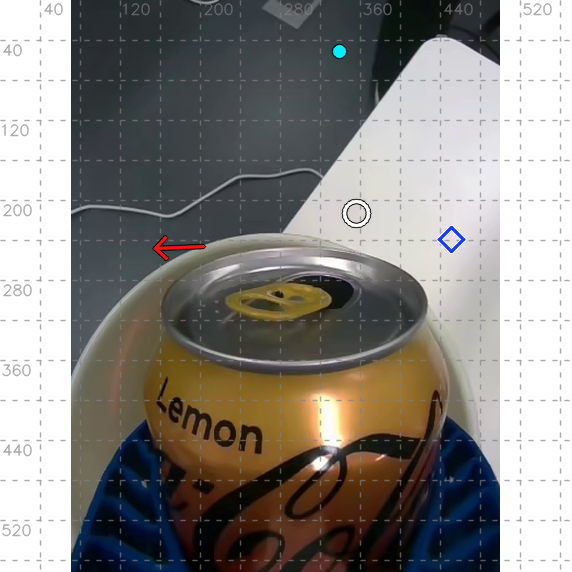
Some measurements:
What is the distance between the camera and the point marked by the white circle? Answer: about 0.51 m
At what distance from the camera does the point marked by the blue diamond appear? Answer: about 0.51 m
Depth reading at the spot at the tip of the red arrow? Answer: about 1.27 m
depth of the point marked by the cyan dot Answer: about 1.48 m
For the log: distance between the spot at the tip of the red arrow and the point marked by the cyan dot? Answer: about 0.94 m
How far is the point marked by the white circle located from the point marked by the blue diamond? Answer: about 0.12 m
